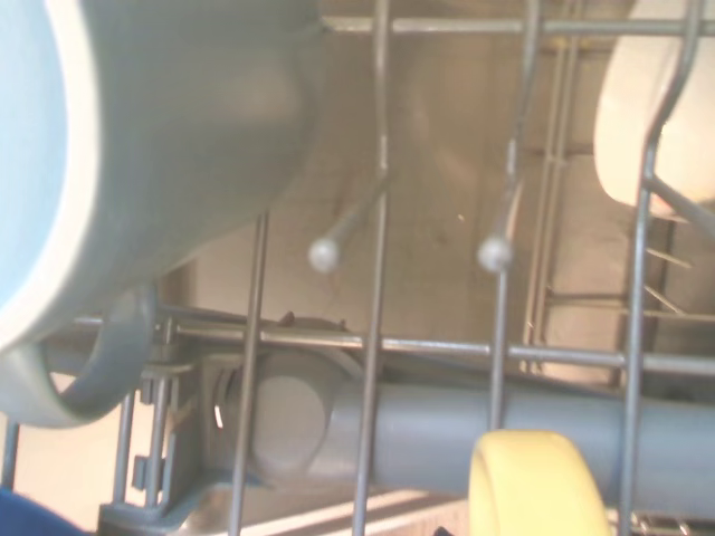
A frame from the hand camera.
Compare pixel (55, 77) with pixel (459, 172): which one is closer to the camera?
pixel (55, 77)

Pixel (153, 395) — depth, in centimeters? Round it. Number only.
18

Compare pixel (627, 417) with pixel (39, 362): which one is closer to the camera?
pixel (39, 362)

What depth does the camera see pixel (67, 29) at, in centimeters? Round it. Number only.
7

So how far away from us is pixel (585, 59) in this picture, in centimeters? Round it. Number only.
43

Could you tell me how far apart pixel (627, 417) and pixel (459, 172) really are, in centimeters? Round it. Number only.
30

